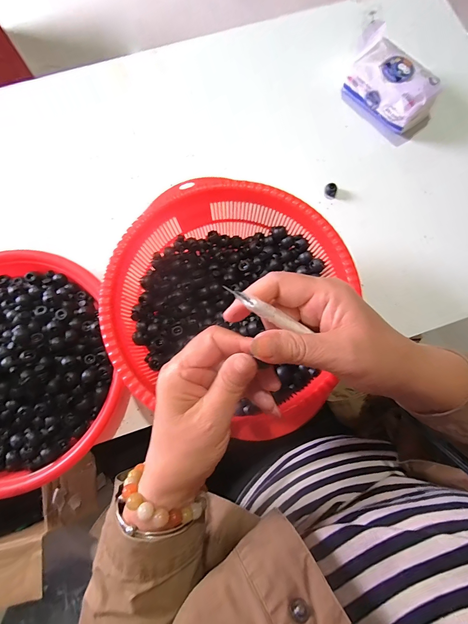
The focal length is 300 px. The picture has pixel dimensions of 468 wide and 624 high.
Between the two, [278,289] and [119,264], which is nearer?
[278,289]

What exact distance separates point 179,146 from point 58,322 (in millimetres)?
271

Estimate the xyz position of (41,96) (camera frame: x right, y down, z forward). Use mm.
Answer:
(-273, -306, 432)

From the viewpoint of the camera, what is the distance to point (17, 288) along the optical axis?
1.107 ft

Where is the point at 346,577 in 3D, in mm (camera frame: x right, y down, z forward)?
(65, 154, 176)

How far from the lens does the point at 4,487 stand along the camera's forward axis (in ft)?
0.974

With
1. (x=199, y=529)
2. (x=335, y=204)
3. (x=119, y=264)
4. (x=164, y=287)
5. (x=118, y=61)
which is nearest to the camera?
(x=199, y=529)

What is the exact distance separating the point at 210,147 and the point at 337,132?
0.579 feet

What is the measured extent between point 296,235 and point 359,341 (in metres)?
0.175

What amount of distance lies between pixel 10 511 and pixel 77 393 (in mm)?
477

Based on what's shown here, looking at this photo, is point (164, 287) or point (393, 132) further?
point (393, 132)

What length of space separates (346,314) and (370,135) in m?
0.352

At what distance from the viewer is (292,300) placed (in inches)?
7.80

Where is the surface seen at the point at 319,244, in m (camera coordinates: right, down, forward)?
(0.088, -0.069, 0.311)

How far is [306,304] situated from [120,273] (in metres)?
0.184

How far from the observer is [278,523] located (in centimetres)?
19.9

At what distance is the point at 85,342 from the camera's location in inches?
13.09

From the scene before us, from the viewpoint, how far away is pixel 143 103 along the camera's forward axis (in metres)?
0.433

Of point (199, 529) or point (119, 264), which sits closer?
point (199, 529)

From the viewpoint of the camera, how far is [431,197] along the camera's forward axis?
1.289 ft

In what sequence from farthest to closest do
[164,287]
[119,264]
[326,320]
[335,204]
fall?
1. [335,204]
2. [164,287]
3. [119,264]
4. [326,320]

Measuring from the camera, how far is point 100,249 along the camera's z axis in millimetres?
383

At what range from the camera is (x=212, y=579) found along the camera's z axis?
0.601 ft
